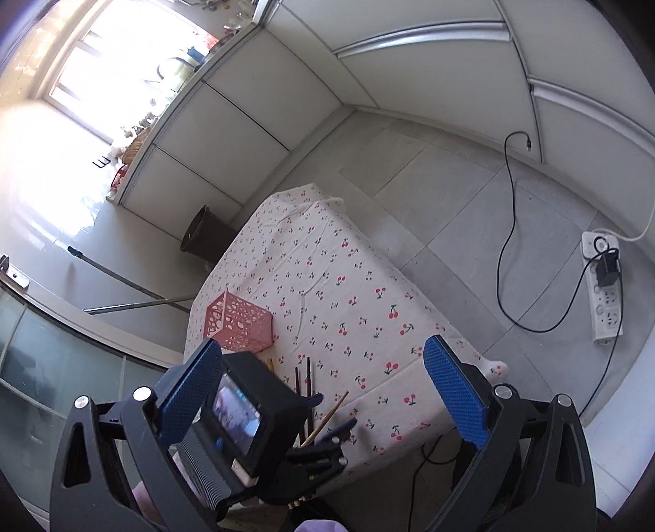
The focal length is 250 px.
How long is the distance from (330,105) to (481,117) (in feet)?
3.12

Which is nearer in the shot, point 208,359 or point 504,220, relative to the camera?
point 208,359

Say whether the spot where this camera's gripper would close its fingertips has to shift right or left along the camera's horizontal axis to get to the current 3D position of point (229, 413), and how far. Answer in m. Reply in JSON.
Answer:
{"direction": "left", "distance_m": 0.078}

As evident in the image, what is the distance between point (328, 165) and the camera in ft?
3.65

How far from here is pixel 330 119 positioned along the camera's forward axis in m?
1.21

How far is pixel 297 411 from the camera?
15.0 centimetres

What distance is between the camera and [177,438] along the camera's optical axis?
0.06 meters

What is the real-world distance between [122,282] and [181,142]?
0.73 m

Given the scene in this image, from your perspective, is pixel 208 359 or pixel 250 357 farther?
pixel 250 357

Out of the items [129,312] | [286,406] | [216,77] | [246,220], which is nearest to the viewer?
[286,406]

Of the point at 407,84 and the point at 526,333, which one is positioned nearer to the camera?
the point at 526,333

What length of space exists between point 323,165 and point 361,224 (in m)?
0.52

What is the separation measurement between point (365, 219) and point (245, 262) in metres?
0.40

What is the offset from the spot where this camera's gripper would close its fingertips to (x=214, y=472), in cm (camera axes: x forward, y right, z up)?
(0.7, -8.6, -12.1)

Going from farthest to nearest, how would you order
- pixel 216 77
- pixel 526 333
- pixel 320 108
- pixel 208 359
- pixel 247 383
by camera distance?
pixel 320 108 > pixel 216 77 > pixel 526 333 > pixel 247 383 > pixel 208 359

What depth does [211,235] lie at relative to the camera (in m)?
1.11

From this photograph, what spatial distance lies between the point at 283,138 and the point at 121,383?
4.214ft

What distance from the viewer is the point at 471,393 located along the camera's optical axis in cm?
6.7

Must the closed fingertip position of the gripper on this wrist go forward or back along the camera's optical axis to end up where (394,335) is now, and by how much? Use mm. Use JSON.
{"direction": "forward", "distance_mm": 148}

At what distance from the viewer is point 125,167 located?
1025mm

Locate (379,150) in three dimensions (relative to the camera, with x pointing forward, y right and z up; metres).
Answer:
(0.908, 0.223, 0.479)

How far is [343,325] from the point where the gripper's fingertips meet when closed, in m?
0.21

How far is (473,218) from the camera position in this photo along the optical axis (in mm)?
533

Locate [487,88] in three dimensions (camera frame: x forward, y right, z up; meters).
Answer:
(0.332, 0.338, 0.376)

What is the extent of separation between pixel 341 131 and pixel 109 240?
1.29 meters

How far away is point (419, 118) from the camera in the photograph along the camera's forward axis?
0.75m

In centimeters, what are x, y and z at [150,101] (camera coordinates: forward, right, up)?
(114.9, -120.5, 118.6)
